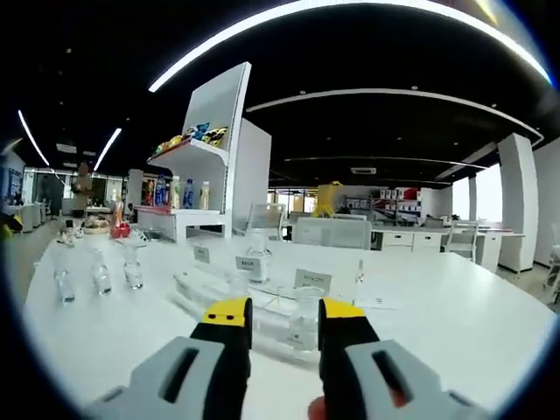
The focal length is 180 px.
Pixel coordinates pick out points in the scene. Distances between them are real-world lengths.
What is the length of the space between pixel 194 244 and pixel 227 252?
0.214 metres

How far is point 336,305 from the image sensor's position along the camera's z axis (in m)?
0.094

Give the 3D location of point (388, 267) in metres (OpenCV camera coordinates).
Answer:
(0.377, 0.211, 0.593)

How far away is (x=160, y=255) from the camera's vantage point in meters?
0.573

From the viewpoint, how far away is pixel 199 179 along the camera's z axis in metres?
1.164

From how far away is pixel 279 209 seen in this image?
7.079 ft

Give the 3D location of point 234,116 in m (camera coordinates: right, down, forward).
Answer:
(-0.349, -0.630, 1.087)

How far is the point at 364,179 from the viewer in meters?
5.206

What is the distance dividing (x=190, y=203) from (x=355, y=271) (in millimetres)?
1121

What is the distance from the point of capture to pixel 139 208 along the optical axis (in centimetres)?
102.0

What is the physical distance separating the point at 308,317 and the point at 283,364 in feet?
0.243

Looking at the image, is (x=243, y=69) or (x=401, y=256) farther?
(x=243, y=69)

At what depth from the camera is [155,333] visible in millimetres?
176

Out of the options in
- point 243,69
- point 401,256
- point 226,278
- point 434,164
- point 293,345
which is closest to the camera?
point 293,345

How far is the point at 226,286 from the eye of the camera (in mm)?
272

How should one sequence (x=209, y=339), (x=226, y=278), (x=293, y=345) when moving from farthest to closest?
1. (x=226, y=278)
2. (x=293, y=345)
3. (x=209, y=339)

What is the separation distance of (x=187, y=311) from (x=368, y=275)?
0.510 m

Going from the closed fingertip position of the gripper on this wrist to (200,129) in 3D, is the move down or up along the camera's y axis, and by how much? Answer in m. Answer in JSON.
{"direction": "up", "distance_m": 0.537}

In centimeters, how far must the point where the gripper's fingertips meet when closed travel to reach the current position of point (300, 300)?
11.3

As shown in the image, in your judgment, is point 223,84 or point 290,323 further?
point 223,84

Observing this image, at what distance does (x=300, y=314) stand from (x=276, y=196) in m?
5.411

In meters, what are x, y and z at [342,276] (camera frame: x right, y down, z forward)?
(0.172, 0.202, 0.528)

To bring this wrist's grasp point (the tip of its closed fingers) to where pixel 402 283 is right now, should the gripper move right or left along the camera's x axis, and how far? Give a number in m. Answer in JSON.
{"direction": "right", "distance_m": 0.321}

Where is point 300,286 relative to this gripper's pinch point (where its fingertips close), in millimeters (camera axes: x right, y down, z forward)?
(7, 49, 111)

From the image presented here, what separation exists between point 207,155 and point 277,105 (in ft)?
8.641

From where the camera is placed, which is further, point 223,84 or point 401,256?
point 223,84

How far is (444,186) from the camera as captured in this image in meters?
4.205
